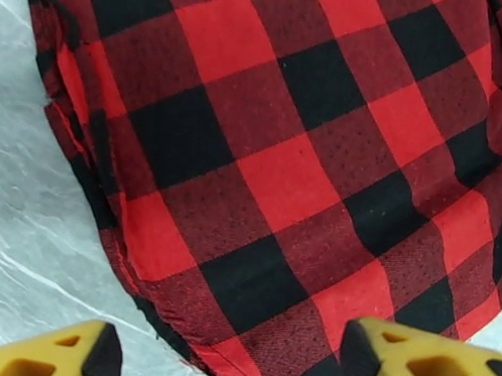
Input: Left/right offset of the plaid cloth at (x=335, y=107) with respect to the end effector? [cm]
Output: Roughly 5.1 cm to the right.
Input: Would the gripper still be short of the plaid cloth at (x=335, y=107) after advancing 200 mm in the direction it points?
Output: no
